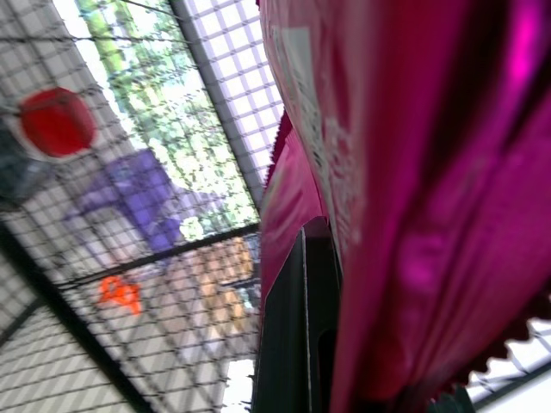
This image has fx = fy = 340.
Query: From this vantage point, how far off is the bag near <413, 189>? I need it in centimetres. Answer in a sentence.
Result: The distance from the camera to the bag near <413, 189> is 4.7 centimetres.
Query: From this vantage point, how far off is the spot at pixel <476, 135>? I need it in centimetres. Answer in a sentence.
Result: The distance from the camera to the spot at pixel <476, 135> is 4.6 centimetres.
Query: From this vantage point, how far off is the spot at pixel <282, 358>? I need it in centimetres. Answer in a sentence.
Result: The distance from the camera to the spot at pixel <282, 358> is 6.5 centimetres.
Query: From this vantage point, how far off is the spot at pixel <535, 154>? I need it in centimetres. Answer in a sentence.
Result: The distance from the camera to the spot at pixel <535, 154> is 4.6 centimetres.
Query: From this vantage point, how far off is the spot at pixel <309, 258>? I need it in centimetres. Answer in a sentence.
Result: The distance from the camera to the spot at pixel <309, 258> is 7.7 centimetres.
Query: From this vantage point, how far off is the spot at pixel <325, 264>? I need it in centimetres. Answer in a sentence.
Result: The distance from the camera to the spot at pixel <325, 264> is 7.5 centimetres.
